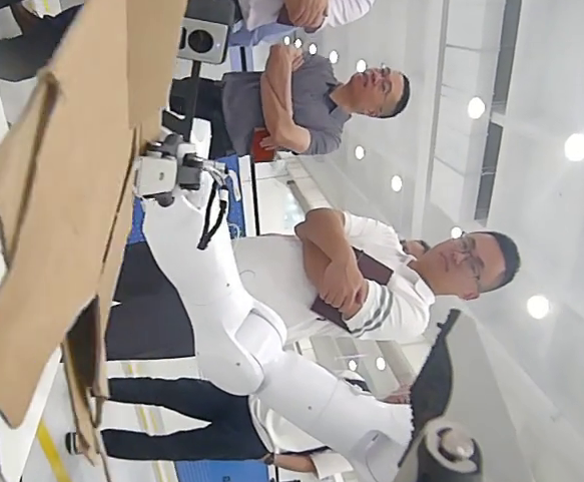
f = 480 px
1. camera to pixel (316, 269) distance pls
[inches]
50.8 inches.
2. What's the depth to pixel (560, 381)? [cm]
The camera is 394.4 centimeters from pixel (560, 381).
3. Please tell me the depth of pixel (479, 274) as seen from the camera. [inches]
I'd estimate 53.8 inches.
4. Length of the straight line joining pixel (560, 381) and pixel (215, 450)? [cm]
Looks like 299.1 centimeters.
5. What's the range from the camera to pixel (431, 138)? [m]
The depth is 5.213 meters.
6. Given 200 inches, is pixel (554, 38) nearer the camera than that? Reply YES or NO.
YES
